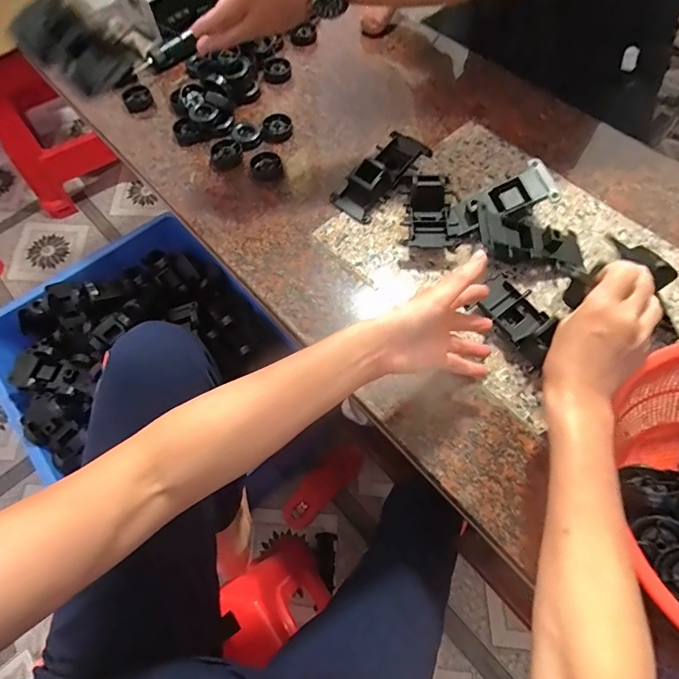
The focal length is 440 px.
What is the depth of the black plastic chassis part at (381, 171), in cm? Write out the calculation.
Opposite edges: (416, 139), (344, 213)
Actual span: about 14.7 cm
Apparent span = sqrt((416 - 344)^2 + (213 - 139)^2) = 103 px
Distance from the camera = focal length * actual span / apparent span = 440 * 14.7 / 103 = 62.8 cm
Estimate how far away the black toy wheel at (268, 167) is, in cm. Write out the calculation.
Opposite edges: (249, 167), (283, 167)
Actual span: about 5.2 cm
Apparent span = 283 - 249 = 34 px
Distance from the camera = focal length * actual span / apparent span = 440 * 5.2 / 34 = 67.3 cm
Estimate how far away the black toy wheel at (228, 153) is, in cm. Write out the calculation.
Opposite edges: (226, 138), (226, 171)
Actual span: about 5.2 cm
Apparent span = 171 - 138 = 33 px
Distance from the camera = focal length * actual span / apparent span = 440 * 5.2 / 33 = 69.3 cm
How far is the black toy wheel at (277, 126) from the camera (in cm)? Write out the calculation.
Opposite edges: (261, 128), (293, 128)
Actual span: about 5.0 cm
Apparent span = 293 - 261 = 32 px
Distance from the camera = focal length * actual span / apparent span = 440 * 5.0 / 32 = 68.8 cm
